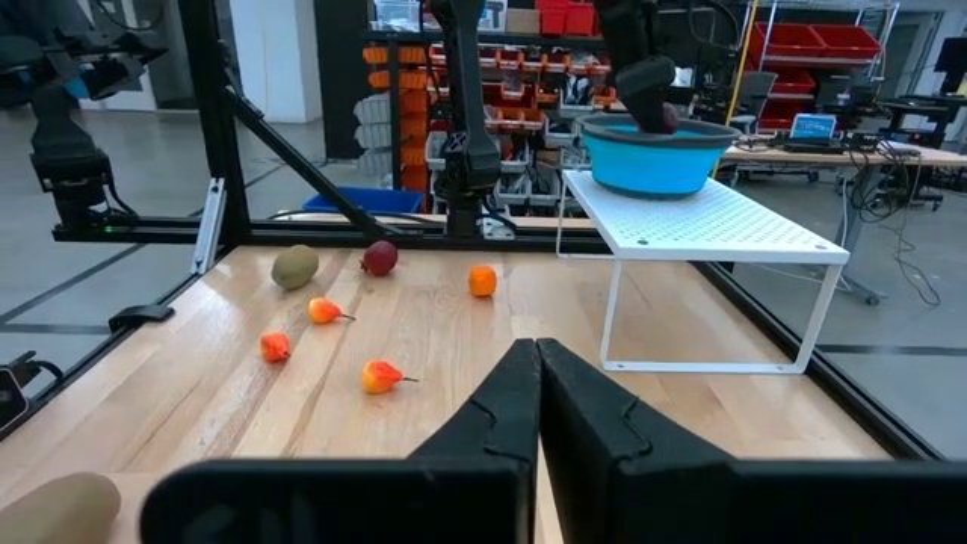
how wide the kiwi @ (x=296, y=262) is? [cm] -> around 4.8 centimetres
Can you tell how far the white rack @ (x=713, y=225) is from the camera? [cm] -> around 50.6 centimetres
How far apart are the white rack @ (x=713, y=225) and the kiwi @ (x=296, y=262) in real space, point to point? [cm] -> around 50.1 centimetres
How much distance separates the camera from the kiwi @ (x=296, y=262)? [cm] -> around 63.5 centimetres
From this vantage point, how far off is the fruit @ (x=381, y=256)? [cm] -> around 67.5 centimetres
